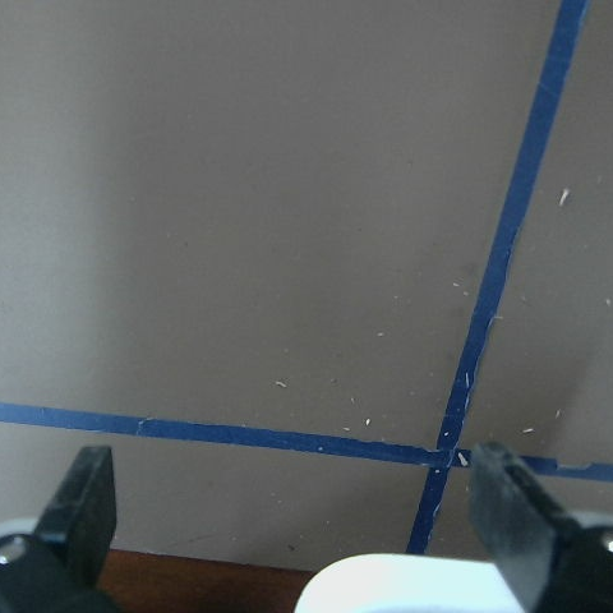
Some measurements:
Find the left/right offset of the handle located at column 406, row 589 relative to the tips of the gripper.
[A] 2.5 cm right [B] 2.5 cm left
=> [A] 2.5 cm right
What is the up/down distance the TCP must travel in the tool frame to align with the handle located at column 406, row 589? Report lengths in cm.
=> 1.9 cm down
